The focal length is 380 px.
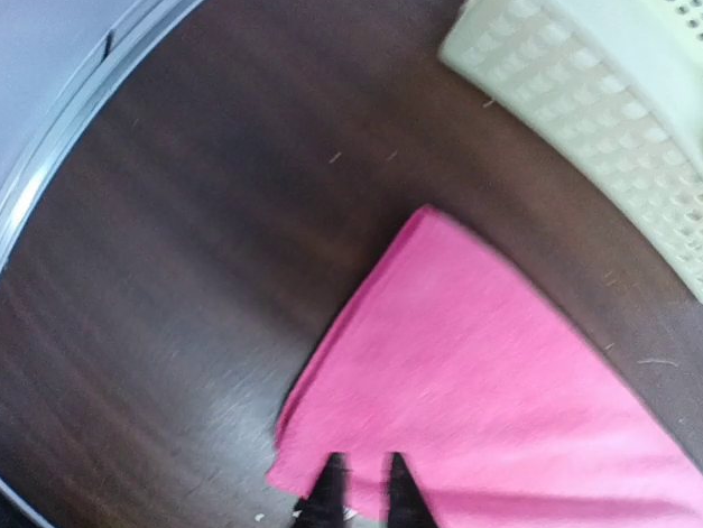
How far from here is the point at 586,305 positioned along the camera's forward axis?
189mm

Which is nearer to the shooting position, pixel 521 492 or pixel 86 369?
pixel 86 369

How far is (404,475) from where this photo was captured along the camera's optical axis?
7.6 cm

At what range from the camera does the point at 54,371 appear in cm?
15.5

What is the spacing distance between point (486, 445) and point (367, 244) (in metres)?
0.124

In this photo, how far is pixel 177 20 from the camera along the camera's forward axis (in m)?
0.157

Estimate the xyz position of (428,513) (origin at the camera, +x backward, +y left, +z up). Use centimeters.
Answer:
(-6.2, -1.5, -4.9)

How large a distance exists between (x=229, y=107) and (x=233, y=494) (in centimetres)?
19.7

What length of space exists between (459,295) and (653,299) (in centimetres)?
15.5

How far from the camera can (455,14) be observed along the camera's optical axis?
6.80 inches

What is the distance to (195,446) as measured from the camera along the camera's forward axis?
166 mm

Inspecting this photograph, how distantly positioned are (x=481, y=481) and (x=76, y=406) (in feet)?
0.747

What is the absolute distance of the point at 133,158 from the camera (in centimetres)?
15.7

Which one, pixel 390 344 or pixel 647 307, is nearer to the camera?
pixel 390 344

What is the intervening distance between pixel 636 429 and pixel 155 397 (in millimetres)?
304

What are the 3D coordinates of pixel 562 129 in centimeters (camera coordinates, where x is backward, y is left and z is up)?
(-15.8, -10.3, 6.7)

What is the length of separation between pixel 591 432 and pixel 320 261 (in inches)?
7.74

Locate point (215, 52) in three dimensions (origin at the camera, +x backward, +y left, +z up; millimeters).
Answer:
(-160, 68, 105)

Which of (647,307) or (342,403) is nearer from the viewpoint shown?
(342,403)

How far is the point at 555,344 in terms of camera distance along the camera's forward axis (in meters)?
0.180

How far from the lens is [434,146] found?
0.174 metres
